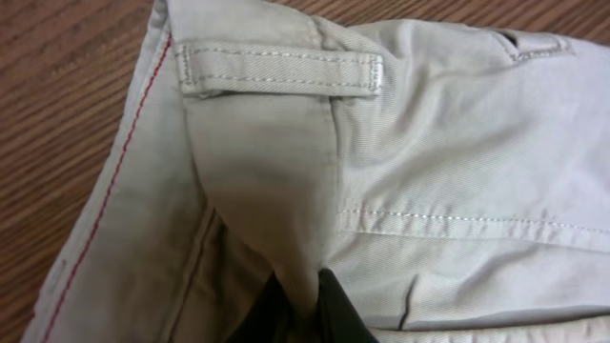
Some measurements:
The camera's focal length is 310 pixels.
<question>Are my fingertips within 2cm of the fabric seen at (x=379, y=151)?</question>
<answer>no</answer>
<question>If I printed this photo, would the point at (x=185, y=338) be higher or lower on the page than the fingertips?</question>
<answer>lower</answer>
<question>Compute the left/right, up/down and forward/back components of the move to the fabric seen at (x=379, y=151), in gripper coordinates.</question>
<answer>right 2.4cm, up 3.5cm, forward 2.0cm</answer>
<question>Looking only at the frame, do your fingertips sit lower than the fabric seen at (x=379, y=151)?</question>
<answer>yes</answer>
